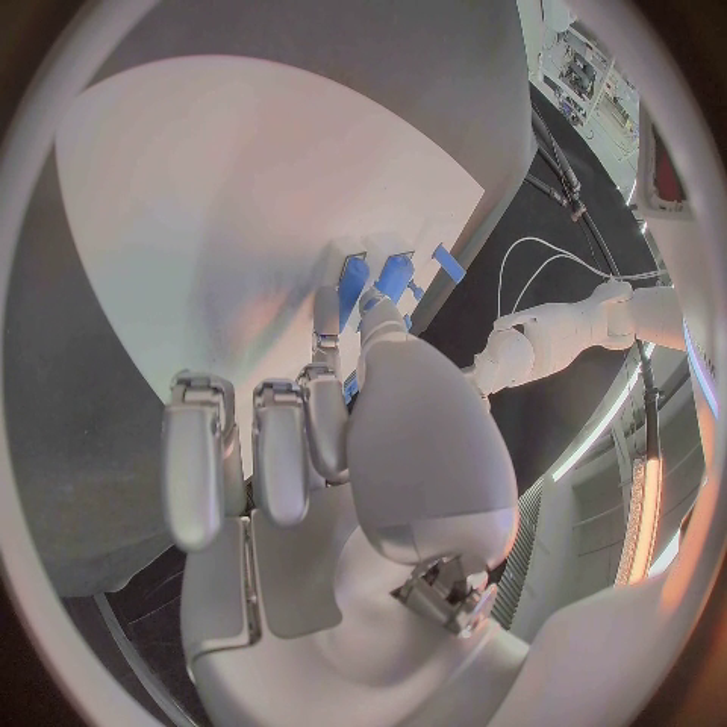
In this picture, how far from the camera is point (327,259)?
4.6 inches.

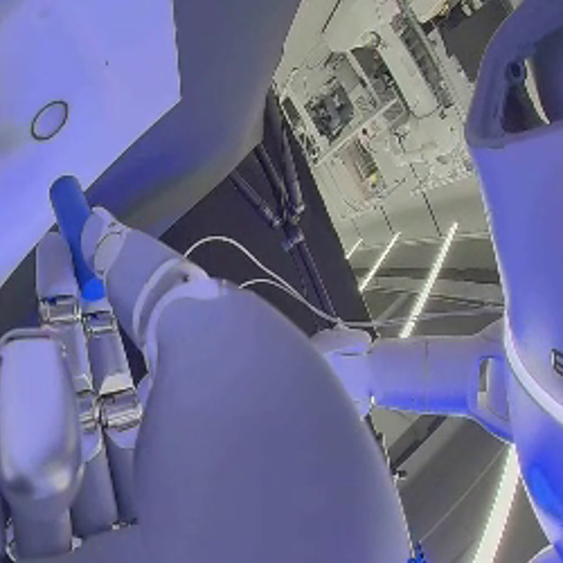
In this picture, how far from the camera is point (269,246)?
27.9 inches.

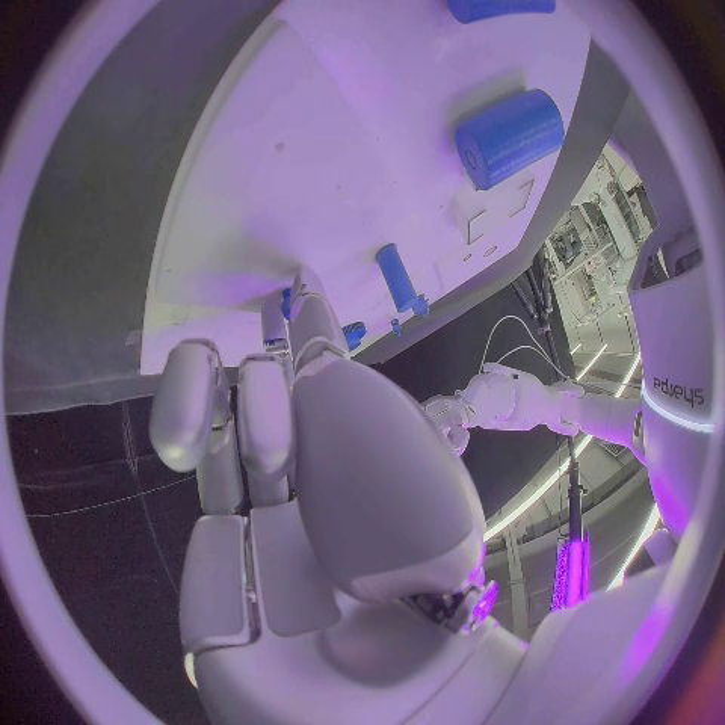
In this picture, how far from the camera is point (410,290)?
5.0 inches.

